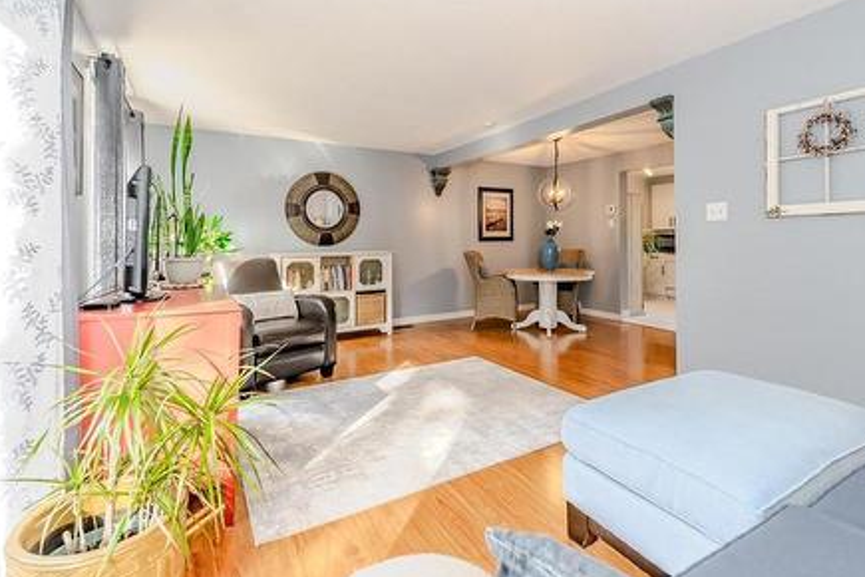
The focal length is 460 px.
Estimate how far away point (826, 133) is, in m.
2.26
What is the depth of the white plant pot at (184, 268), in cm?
250.0
